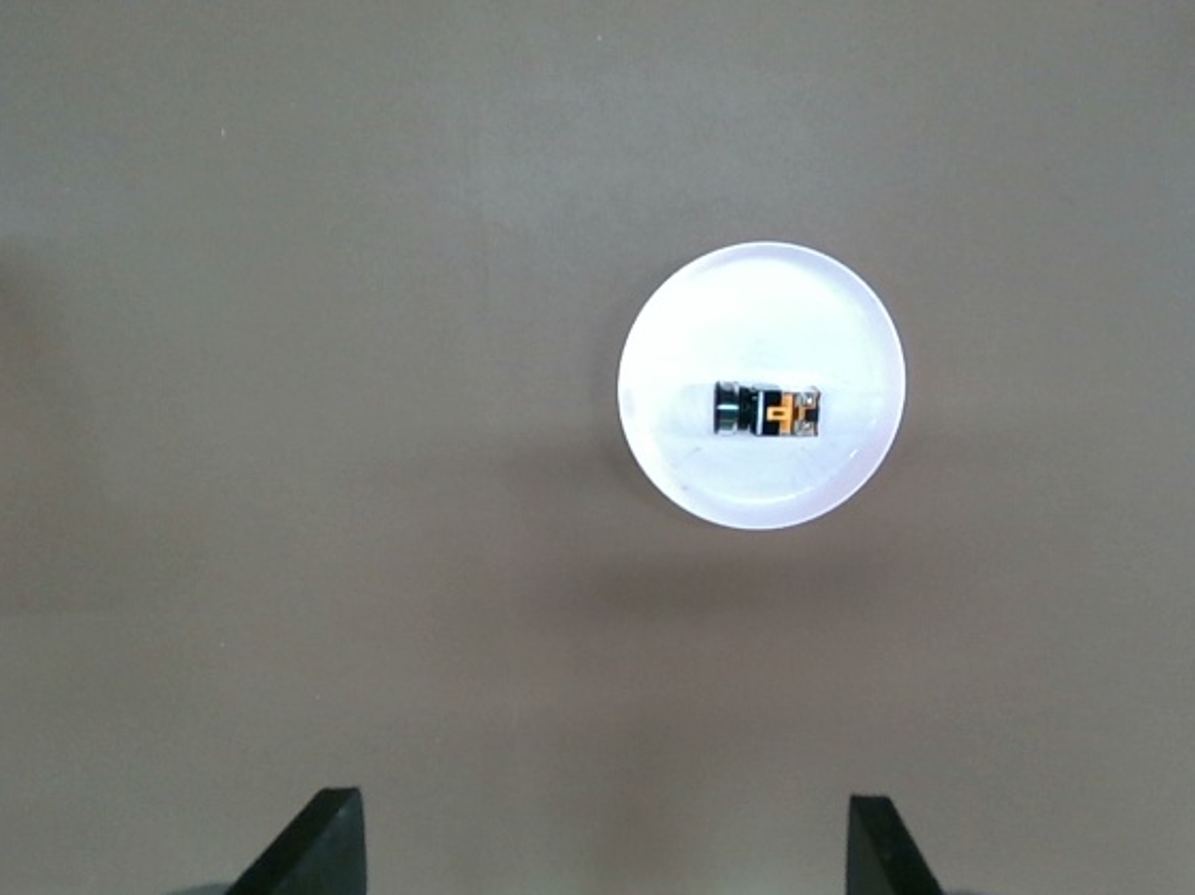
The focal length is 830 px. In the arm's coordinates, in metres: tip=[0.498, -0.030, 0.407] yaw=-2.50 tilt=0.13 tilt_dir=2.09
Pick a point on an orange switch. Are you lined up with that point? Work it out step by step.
Orange switch: pixel (765, 412)
Where the gripper would land: (655, 456)
Offset right in the picture ≈ 0.070 m
Offset up in the picture ≈ 0.032 m
Picture right, in the arm's axes = (cos(yaw), sin(yaw)) = (cos(-2.50), sin(-2.50)) = (-0.801, -0.598)
Picture up, in the arm's axes = (-sin(yaw), cos(yaw)) = (0.598, -0.801)
Move = offset right × picture right + offset up × picture up = 0.070 × (-0.801, -0.598) + 0.032 × (0.598, -0.801) = (-0.037, -0.067) m
Goal = tip + move = (0.498, -0.030) + (-0.037, -0.067) = (0.461, -0.097) m
Distance to move = √((-0.037)² + (-0.067)²) = 0.077 m
Lined up (within 0.02 m)? 0.077 ≥ 0.02, so no
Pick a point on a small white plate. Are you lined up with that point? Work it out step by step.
Small white plate: pixel (729, 480)
Where the gripper would land: (655, 456)
Offset right in the picture ≈ 0.050 m
Offset up in the picture ≈ -0.019 m
Picture right, in the arm's axes = (cos(yaw), sin(yaw)) = (cos(-2.50), sin(-2.50)) = (-0.801, -0.598)
Picture up, in the arm's axes = (-sin(yaw), cos(yaw)) = (0.598, -0.801)
Move = offset right × picture right + offset up × picture up = 0.050 × (-0.801, -0.598) + (-0.019) × (0.598, -0.801) = (-0.051, -0.015) m
Goal = tip + move = (0.498, -0.030) + (-0.051, -0.015) = (0.447, -0.045) m
Distance to move = √((-0.051)² + (-0.015)²) = 0.053 m
Lined up (within 0.02 m)? 0.053 ≥ 0.02, so no
